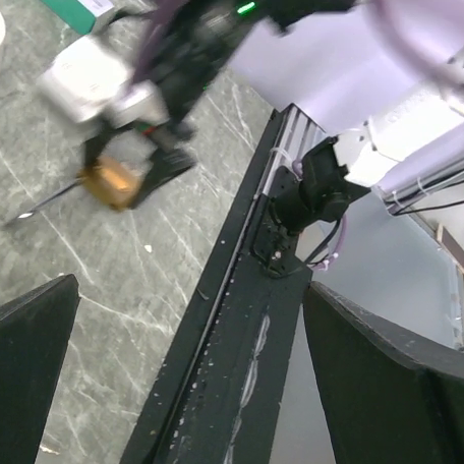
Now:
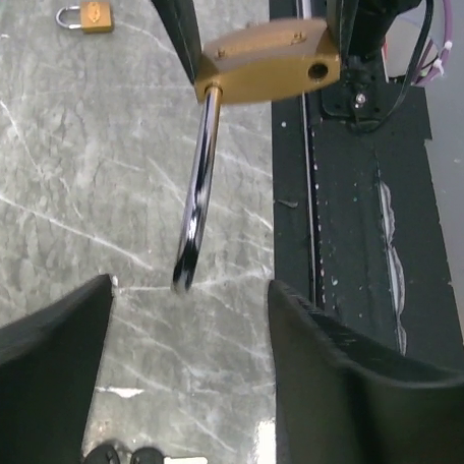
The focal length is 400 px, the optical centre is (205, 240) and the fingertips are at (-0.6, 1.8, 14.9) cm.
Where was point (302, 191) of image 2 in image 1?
[215, 292]
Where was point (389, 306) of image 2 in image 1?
[237, 399]
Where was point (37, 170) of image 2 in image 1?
[45, 164]
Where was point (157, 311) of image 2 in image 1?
[80, 316]
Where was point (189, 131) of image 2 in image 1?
[164, 208]
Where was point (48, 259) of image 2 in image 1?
[18, 231]
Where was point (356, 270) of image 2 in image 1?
[227, 363]
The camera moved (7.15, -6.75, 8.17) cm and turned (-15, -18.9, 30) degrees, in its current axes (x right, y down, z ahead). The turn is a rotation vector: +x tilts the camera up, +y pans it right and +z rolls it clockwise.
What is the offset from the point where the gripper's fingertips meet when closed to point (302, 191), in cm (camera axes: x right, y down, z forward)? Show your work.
Match in image 1: (215, 292)
Lens distortion: small
Without the rotation = (215, 292) rotated by (15, 18.9, -30) degrees = (347, 141)
Shift in y = 141 - 191 = -50 px
Pixels from centre = 141 - 240 = -99 px
Depth = (focal length * move down - pixels from centre * move ahead) / shift = (400 * (-6.75) - (-99) * 8.17) / (-50) = (-2700 - (-808.83)) / (-50) = -1891.17 / (-50) = 37.8 cm
Right of the camera = (x - centre x) * depth / focal length = (302 - 205) * 37.8 / 400 = 9.2 cm
Down from the camera = (y - centre y) * depth / focal length = (191 - 240) * 37.8 / 400 = -4.6 cm
Offset = (right, down, depth) - fingertips = (9.2, -4.6, 37.8) - (-0.6, 1.8, 14.9) = (9.8, -6.4, 22.9) cm
Between the fingers? no
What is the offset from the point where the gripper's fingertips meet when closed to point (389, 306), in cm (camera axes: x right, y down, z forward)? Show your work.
Match in image 1: (237, 399)
Lens distortion: small
Without the rotation = (237, 399) rotated by (15, 18.9, -30) degrees = (422, 228)
Shift in y = 228 - 306 = -78 px
Pixels from centre = 228 - 240 = -12 px
Depth = (focal length * move down - pixels from centre * move ahead) / shift = (400 * (-6.75) - (-12) * 8.17) / (-78) = (-2700 - (-98.04)) / (-78) = -2601.96 / (-78) = 33.4 cm
Right of the camera ≈ 15.5 cm
Down from the camera ≈ 5.6 cm
Offset = (right, down, depth) - fingertips = (15.5, 5.6, 33.4) - (-0.6, 1.8, 14.9) = (16.1, 3.8, 18.5) cm
Between the fingers? no
